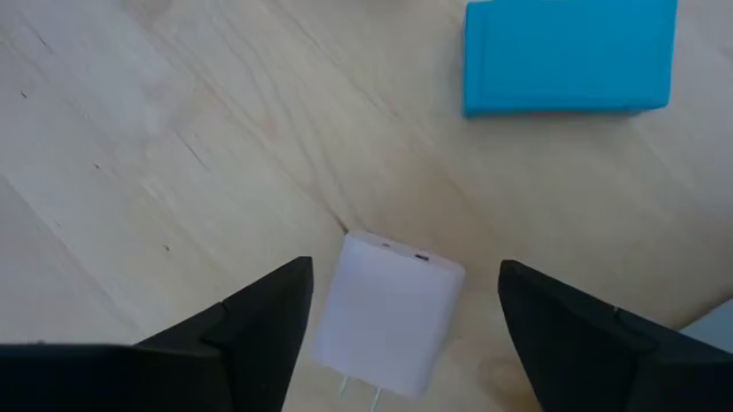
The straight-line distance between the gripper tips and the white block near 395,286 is 0.4 inches.
